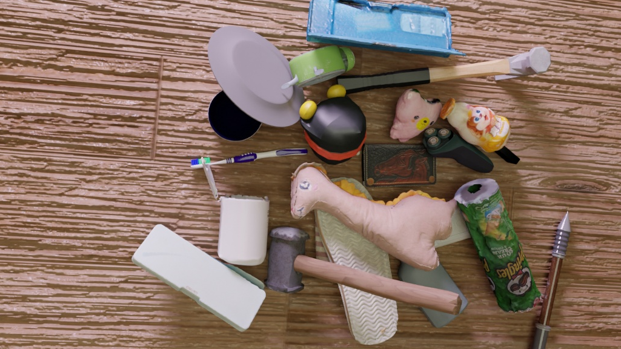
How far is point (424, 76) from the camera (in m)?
0.875
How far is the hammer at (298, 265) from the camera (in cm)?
79.8
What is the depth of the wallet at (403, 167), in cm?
92.3
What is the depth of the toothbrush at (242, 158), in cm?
89.0
